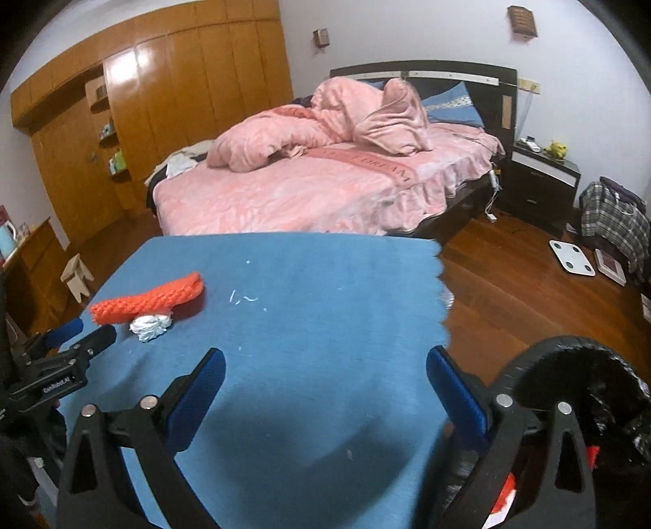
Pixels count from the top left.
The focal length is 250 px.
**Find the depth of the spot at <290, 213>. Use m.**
0.574

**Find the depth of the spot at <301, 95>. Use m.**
2.733

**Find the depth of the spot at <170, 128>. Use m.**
2.082

